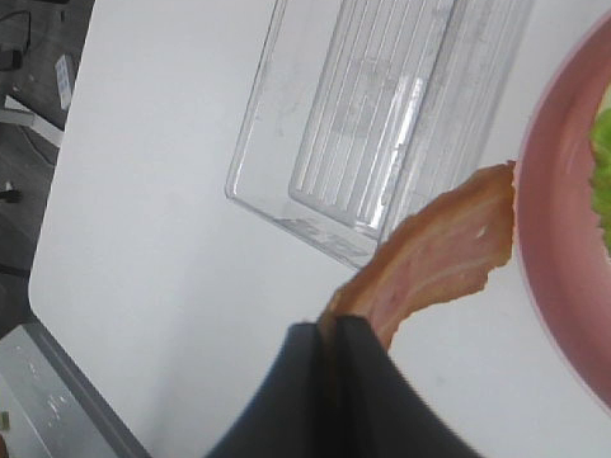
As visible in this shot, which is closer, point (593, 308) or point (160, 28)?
point (593, 308)

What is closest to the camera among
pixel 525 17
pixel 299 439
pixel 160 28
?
pixel 299 439

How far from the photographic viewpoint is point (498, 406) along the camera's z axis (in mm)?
327

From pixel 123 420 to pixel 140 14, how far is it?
14.64 inches

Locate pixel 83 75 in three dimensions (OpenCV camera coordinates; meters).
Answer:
(-0.234, -0.162, 0.670)

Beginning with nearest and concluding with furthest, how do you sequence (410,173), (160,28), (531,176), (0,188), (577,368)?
1. (577,368)
2. (531,176)
3. (410,173)
4. (160,28)
5. (0,188)

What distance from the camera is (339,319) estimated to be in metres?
0.12

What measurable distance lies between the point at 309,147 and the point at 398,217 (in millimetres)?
89

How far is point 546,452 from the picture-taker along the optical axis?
309 millimetres

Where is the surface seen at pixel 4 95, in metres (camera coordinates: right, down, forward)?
(-1.354, -0.602, 2.885)

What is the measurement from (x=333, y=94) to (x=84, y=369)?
0.39 metres

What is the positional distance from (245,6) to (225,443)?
1.491 feet

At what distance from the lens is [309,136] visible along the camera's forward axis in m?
0.43

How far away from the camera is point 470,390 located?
338mm

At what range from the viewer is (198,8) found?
0.53 meters

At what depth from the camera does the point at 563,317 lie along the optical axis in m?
0.28

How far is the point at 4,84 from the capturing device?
9.490ft

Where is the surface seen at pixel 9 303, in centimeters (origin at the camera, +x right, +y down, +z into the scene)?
(-116.8, 29.4, 256.6)

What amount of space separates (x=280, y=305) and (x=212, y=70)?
0.20m

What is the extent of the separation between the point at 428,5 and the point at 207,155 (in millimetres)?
220

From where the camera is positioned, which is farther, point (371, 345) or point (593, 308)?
point (593, 308)

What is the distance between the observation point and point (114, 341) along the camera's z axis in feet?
1.95

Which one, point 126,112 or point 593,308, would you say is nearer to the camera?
point 593,308
